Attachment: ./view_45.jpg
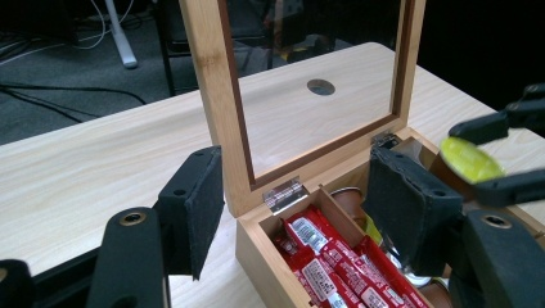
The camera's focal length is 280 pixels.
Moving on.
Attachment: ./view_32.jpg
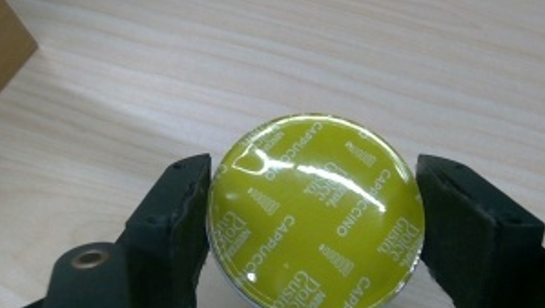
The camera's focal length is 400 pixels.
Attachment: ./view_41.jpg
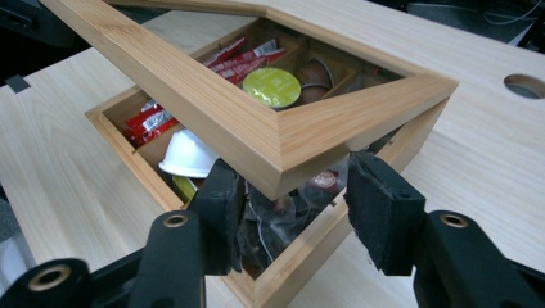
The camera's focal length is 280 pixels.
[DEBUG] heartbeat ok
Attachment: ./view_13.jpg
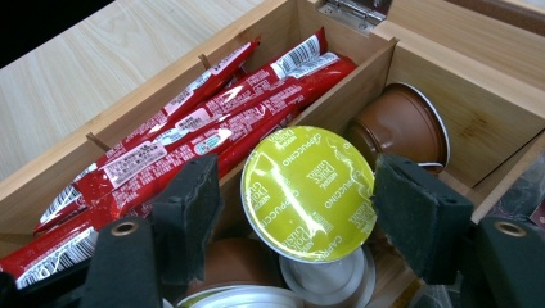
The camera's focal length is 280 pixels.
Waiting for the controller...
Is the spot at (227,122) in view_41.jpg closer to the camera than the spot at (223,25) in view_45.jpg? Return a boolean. true
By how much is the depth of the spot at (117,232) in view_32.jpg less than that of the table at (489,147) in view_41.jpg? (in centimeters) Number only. 13.4
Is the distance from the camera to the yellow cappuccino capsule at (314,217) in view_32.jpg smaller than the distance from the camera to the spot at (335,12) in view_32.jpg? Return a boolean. true
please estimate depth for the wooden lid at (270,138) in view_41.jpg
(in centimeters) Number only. 8.8
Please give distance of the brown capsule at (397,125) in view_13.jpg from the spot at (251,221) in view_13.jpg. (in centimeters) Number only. 8.2
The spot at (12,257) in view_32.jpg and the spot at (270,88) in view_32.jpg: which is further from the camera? spot at (270,88) in view_32.jpg
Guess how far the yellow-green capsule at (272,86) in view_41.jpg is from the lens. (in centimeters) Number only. 25.4
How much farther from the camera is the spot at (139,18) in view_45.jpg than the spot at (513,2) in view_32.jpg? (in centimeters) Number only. 163.7
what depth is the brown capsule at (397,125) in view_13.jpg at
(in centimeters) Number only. 13.0
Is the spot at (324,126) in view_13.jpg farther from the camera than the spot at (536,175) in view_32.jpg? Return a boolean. false
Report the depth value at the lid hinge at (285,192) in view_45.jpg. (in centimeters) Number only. 23.8
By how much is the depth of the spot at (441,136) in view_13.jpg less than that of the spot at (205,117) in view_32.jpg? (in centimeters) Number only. 5.8
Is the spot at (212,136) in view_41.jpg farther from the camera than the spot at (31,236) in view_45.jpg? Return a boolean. false
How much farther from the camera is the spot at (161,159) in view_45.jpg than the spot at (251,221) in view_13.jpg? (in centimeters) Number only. 24.3
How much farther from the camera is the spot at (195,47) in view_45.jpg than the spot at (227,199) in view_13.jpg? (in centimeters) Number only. 3.7
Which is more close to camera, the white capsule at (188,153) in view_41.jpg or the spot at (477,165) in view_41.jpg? white capsule at (188,153) in view_41.jpg
